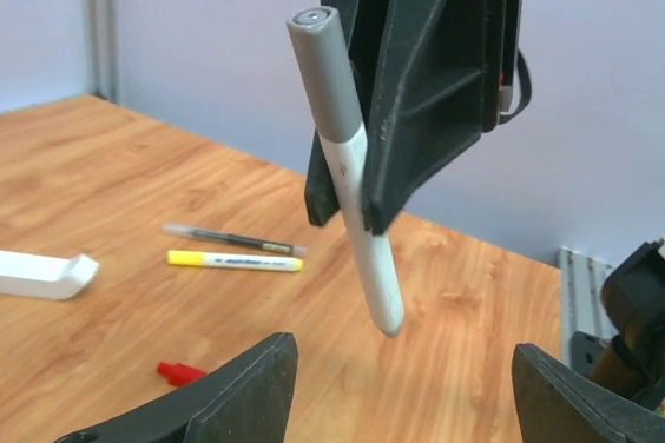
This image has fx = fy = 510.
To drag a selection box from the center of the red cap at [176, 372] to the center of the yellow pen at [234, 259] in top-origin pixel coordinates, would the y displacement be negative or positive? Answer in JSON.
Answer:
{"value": "negative"}
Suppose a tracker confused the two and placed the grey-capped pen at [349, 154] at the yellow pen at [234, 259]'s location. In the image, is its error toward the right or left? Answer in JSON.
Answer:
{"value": "left"}
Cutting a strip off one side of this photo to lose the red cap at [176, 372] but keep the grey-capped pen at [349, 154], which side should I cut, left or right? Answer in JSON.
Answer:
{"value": "left"}
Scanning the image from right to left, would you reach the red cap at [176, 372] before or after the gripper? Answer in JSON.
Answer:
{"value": "after"}
